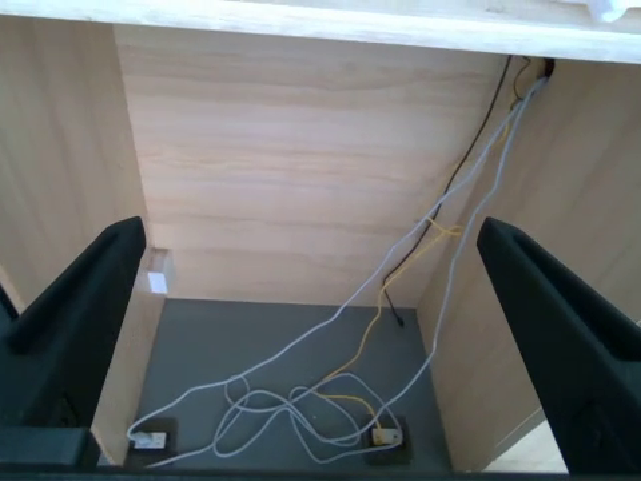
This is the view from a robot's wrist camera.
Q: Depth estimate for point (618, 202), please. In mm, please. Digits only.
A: 662
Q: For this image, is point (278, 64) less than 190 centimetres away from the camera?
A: Yes
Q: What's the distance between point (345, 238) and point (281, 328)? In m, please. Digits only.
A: 0.307
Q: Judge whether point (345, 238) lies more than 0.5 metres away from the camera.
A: Yes
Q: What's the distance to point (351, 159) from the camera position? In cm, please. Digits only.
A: 97.4
